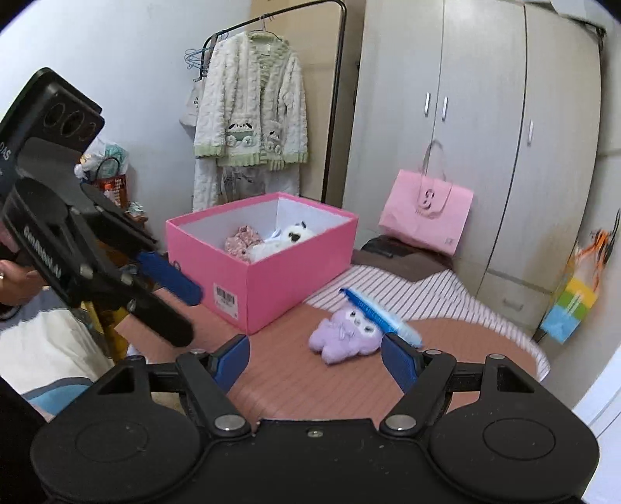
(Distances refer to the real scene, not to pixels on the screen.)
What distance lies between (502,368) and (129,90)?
1.745m

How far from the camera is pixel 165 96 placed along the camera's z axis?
1246 millimetres

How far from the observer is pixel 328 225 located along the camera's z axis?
57.0 centimetres

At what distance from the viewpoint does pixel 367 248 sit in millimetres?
1076

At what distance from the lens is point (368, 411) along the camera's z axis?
0.291 m

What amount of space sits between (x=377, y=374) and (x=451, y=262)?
0.860m

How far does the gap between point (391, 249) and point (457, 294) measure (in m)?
0.460

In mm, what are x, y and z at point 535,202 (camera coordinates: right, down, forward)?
(842, -274, 845)

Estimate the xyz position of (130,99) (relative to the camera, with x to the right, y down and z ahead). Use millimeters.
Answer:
(-978, -927, 1093)

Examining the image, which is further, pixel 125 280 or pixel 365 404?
pixel 365 404

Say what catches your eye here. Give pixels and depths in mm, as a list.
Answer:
- fleece robe (250,116): 1070 mm

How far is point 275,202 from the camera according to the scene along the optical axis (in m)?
0.623

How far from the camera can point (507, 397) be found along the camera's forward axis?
0.056 m

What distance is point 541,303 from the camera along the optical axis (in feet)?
3.122

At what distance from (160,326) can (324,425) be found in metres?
0.113

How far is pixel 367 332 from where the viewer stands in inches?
14.41

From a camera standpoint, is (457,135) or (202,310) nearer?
(202,310)

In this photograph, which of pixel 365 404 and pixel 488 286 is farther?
pixel 488 286
